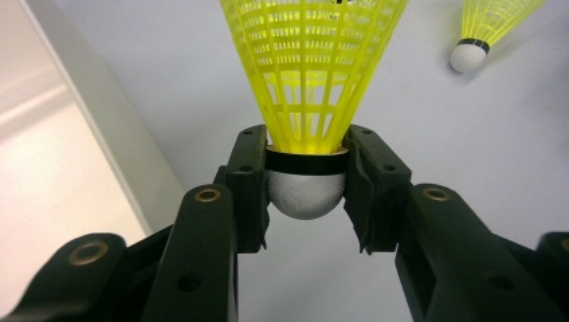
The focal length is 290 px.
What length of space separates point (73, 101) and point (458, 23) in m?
0.37

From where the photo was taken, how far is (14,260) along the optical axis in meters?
0.20

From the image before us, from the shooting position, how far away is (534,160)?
0.26 meters

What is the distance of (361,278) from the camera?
0.22 metres

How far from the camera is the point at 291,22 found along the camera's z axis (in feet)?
0.21

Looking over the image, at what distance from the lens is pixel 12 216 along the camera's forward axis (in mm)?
211

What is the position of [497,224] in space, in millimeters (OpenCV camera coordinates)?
(178, 53, 241)

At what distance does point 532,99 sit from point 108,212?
386mm

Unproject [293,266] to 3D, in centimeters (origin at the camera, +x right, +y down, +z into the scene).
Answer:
(0.7, 8.0, 22.1)

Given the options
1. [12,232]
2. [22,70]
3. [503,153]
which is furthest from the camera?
[503,153]

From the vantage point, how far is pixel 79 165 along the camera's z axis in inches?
8.81

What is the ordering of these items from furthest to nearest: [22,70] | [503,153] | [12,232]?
[503,153], [22,70], [12,232]

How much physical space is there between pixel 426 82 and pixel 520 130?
9.6 centimetres

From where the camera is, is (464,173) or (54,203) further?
(464,173)

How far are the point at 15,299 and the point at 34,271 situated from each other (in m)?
0.02

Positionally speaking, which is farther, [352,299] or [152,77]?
[152,77]

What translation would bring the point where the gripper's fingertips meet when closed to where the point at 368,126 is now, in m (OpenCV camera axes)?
(0.069, -0.026, 0.149)

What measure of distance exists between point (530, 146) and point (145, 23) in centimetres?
37.2

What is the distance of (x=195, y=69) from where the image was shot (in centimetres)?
26.0

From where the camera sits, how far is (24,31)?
0.21m

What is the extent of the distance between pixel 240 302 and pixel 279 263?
0.04 metres

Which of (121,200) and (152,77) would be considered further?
(152,77)

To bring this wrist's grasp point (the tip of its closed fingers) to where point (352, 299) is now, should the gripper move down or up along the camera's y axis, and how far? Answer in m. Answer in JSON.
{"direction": "down", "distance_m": 0.109}

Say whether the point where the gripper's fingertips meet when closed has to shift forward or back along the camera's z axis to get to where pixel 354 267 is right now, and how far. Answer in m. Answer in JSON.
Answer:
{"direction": "forward", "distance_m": 0.117}

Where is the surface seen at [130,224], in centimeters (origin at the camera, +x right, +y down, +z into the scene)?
(-11.4, 4.7, 21.5)

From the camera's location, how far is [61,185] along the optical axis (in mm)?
219

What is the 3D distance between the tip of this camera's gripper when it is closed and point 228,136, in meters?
0.15
